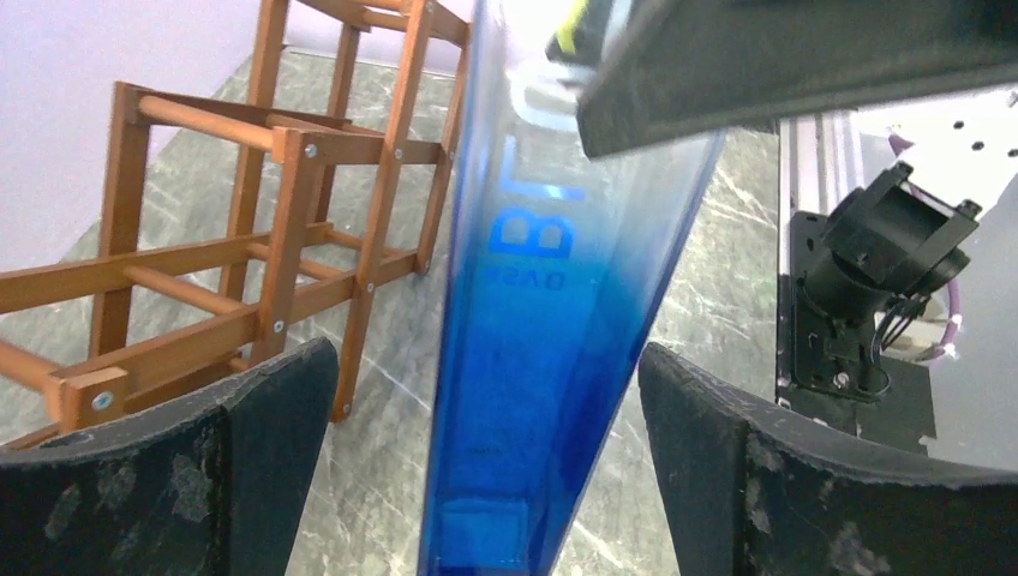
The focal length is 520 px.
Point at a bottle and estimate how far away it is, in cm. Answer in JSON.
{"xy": [570, 225], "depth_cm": 12.4}
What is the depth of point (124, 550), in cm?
6.8
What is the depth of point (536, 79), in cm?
10.7
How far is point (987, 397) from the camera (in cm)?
42.8
